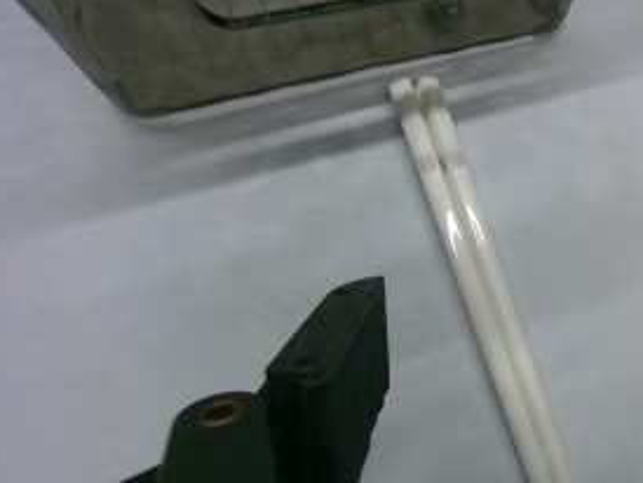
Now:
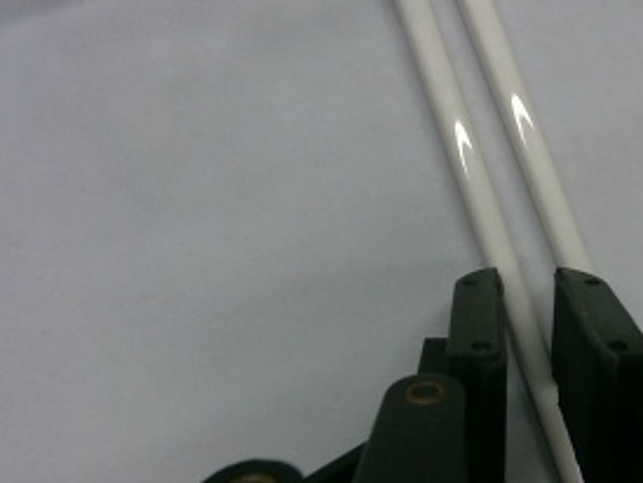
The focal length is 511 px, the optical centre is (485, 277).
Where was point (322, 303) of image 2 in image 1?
hidden
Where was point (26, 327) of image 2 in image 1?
[100, 444]
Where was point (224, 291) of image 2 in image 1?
hidden
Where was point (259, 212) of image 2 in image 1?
hidden
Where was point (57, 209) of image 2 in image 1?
[138, 349]
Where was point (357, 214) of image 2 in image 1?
hidden
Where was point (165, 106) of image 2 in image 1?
[231, 273]
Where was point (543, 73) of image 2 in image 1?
[512, 259]
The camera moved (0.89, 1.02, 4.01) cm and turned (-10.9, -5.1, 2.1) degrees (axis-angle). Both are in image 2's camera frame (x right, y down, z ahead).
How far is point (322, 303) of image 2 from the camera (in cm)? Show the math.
Match in image 1: hidden, so can't triangulate
Depth ≈ 10.9 cm
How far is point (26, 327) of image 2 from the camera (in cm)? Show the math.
Match in image 1: (100, 444)
Lens distortion: small
Without the rotation = (100, 444) rotated by (10.9, 5.1, -2.1) degrees = (185, 347)
Parallax in x = 185 − 26 = 159 px
Pixels from centre = 185 − 485 = -300 px
Depth = (focal length × move right − pixels from centre × move ahead) ÷ parallax = (511 × 0.89 − (-300) × 4.01) ÷ 159 = (454.79 − (-1203)) ÷ 159 = 1657.79 ÷ 159 = 10.4 cm
